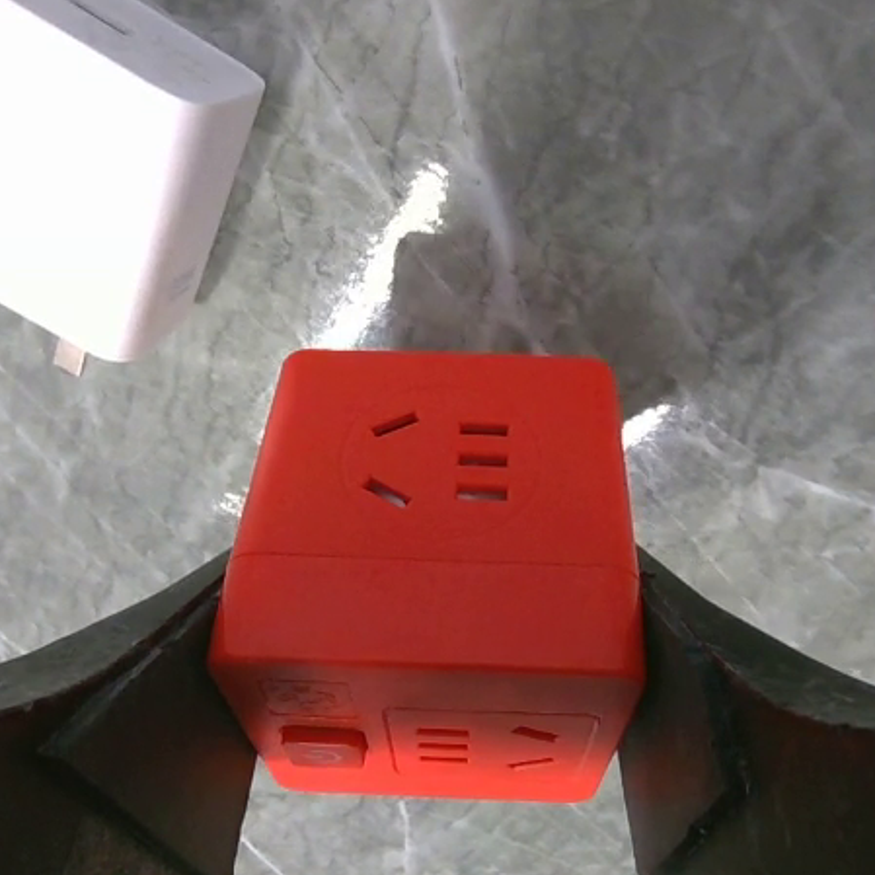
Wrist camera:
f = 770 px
Prompt: Suppose another picture is butted against this photo's right edge. Is the white adapter located at (63, 168) nearer that shared border than the opposite edge?
A: no B: yes
Response: A

Prompt: Which way would a fan aimed from the red cube socket located at (429, 558) at the white adapter located at (63, 168) push the air, left or right as seen by the camera?
A: left B: right
Response: A

